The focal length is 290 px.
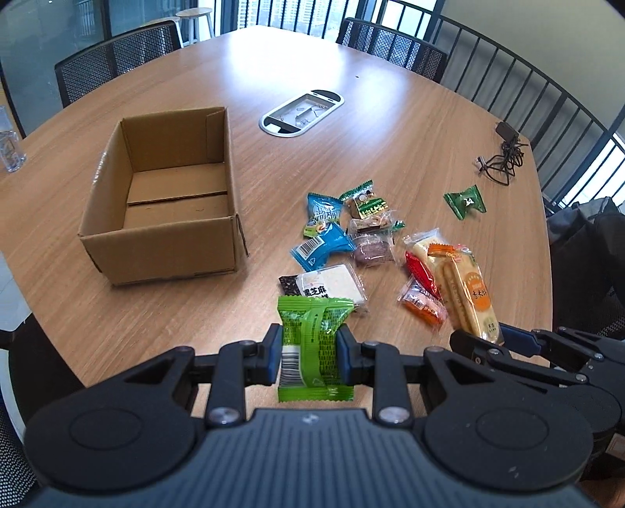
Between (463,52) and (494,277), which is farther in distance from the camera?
(463,52)

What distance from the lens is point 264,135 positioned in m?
0.463

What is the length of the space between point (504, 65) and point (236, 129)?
1596mm

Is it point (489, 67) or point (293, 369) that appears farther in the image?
point (489, 67)

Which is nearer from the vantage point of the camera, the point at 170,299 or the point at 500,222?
the point at 170,299

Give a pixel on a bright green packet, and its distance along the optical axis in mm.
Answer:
(312, 344), 143 mm

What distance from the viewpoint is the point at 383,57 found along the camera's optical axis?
92.7cm

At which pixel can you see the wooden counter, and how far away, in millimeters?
[390,128], 543 millimeters

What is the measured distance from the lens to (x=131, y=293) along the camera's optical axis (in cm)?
28.0

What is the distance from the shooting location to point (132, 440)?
45 mm

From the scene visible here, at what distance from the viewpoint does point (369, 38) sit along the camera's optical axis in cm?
88.7

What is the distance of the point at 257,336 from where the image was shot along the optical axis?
283 millimetres

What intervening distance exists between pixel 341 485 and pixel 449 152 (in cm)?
64.0

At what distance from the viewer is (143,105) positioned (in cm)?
48.6

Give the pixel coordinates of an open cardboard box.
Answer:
(163, 195)

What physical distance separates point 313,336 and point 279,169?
33.1 cm

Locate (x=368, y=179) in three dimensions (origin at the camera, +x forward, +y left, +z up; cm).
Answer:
(43.9, -9.4, 13.0)

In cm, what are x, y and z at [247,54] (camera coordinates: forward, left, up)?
(68.7, 18.3, 61.6)

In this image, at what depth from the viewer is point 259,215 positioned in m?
0.366

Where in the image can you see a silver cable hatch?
(300, 113)

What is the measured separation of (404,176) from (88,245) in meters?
0.461
